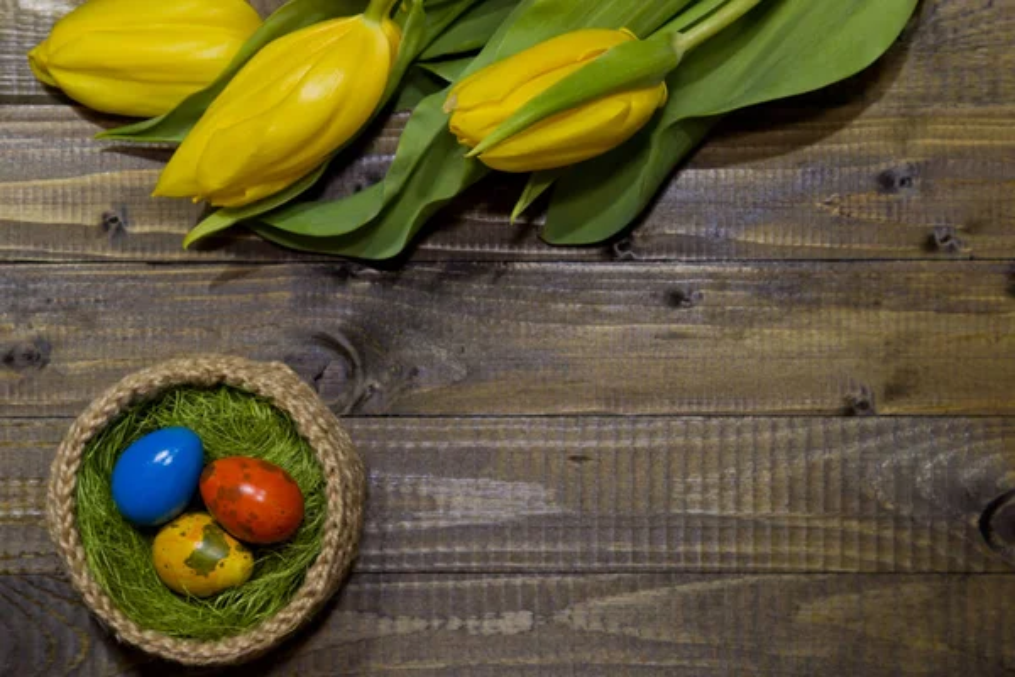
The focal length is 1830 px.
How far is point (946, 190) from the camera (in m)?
0.570
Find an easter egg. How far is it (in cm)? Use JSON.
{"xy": [252, 498], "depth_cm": 52.4}
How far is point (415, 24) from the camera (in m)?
0.542
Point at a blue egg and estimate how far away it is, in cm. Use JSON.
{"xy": [158, 476], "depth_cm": 52.5}
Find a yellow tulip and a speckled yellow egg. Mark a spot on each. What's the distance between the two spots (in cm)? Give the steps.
Yellow tulip: at (285, 112), depth ≈ 53.0 cm
Speckled yellow egg: at (200, 557), depth ≈ 53.3 cm
Difference in the image plane ≈ 13.1 cm
Depth difference = 53.3 − 53.0 = 0.3 cm
Straight-line distance = √(difference in the image plane² + depth difference²) = √(13.1² + 0.3²) = 13.1 cm
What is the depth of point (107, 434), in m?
0.544
